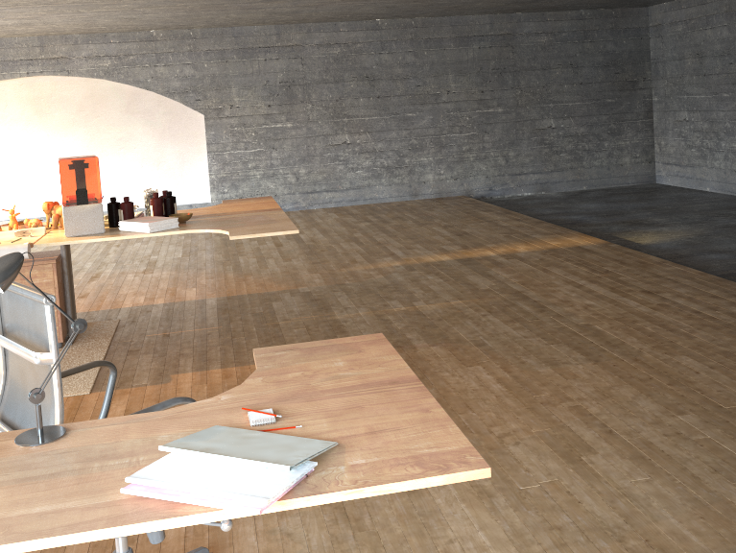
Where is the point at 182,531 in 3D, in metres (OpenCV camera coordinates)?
(-0.63, 0.86, 3.03)

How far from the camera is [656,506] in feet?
9.70

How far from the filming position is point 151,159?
37.2 ft

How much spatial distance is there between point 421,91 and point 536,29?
1912 millimetres

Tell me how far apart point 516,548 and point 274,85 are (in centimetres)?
919

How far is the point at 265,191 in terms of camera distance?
11382 mm

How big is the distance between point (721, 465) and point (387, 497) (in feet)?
4.04

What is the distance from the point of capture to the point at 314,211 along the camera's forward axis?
11.3 metres

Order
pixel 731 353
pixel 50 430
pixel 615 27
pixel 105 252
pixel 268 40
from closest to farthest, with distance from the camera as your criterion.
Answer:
pixel 50 430 → pixel 731 353 → pixel 105 252 → pixel 268 40 → pixel 615 27

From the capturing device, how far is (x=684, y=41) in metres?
11.2

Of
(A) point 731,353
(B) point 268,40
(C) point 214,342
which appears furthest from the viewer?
(B) point 268,40

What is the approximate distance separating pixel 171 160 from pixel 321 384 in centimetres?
978

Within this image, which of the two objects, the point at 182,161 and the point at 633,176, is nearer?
the point at 182,161

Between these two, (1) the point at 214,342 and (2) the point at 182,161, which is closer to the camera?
(1) the point at 214,342

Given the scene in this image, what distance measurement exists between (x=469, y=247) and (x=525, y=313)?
2486 mm

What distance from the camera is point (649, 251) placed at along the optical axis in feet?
24.8

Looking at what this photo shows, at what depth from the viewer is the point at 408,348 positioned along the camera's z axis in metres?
4.92

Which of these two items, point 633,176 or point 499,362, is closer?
point 499,362

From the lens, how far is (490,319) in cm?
540

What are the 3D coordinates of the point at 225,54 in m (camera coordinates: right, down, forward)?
(-1.89, -2.92, 10.94)

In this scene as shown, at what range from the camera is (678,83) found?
11.5 metres

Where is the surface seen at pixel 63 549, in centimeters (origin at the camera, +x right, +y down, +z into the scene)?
(-101, 89, 298)

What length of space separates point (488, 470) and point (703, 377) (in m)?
2.86
